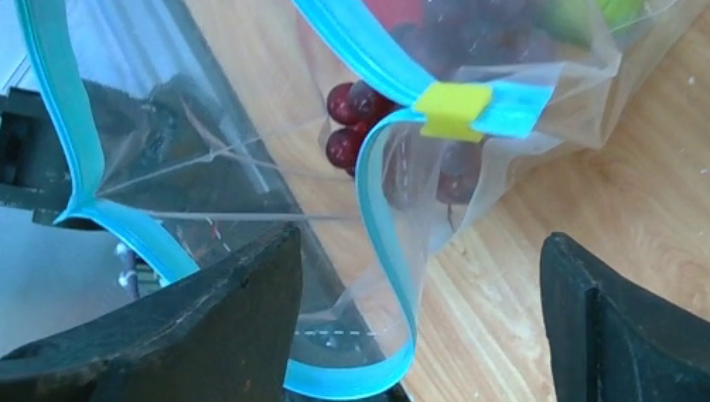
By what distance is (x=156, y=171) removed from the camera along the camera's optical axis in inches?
17.42

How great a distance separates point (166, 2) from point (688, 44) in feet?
1.44

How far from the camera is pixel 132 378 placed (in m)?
0.08

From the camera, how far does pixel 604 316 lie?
0.09m

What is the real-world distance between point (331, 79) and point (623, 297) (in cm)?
35.6

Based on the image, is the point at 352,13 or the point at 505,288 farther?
the point at 505,288

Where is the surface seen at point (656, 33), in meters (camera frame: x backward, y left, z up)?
(-0.295, -0.159, 0.088)

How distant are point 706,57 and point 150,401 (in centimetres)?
30.4

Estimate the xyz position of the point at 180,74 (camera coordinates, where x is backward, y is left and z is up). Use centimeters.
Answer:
(-52.4, 14.2, 10.6)

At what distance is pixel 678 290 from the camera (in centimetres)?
28.1

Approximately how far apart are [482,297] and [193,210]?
223mm

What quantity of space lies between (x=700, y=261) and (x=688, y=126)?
0.07 metres

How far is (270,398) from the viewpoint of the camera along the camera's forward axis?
0.13m

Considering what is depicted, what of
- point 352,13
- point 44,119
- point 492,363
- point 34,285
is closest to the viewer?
point 352,13

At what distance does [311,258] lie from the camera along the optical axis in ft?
1.38

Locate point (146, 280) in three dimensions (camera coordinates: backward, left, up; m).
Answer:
(-0.515, 0.163, -0.062)

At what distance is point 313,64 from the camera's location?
0.44 metres

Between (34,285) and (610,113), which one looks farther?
(34,285)

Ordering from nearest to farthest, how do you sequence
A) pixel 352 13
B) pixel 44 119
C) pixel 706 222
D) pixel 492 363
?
pixel 352 13 < pixel 706 222 < pixel 492 363 < pixel 44 119

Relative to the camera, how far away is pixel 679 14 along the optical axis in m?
0.29

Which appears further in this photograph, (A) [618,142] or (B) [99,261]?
(B) [99,261]

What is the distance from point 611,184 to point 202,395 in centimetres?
26.6

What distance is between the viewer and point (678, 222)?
284 mm
